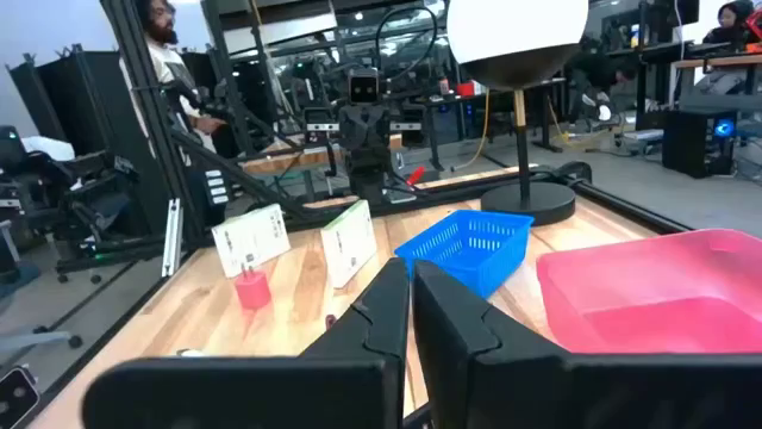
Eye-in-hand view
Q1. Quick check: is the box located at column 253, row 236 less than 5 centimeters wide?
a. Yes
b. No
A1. b

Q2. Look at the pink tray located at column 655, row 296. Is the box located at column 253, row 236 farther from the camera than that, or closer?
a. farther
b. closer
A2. a

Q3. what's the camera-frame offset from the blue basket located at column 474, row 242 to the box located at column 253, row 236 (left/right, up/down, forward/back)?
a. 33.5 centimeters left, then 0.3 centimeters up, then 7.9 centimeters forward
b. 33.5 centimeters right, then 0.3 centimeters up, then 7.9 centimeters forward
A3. a

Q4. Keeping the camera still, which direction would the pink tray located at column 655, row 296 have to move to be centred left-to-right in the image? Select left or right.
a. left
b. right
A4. a

